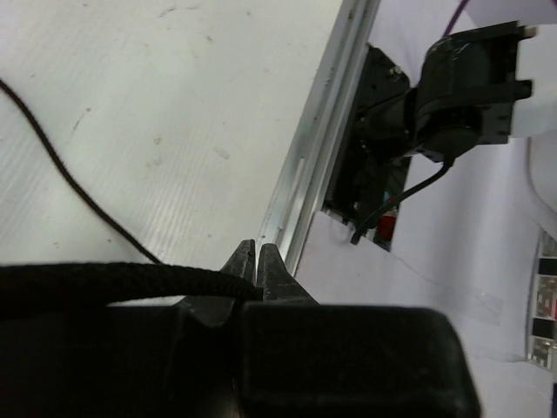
Tell me the distance between the camera and the spot at (x=246, y=238). Report lengths in inches. Roughly is fine. -> 11 in
Is the spot at (x=497, y=221) farther from the camera than the spot at (x=349, y=183), or is it the other way around? -> the spot at (x=497, y=221)
Give the depth of the spot at (x=427, y=405) relative to the camera. Report lengths in inches. Roughly is fine. -> 1 in
Could you estimate how far the spot at (x=267, y=84) is from the camera in inches? Roughly is fine. -> 12 in
How far from the camera would you say the spot at (x=112, y=77) is in inches? Roughly is fine. -> 9 in
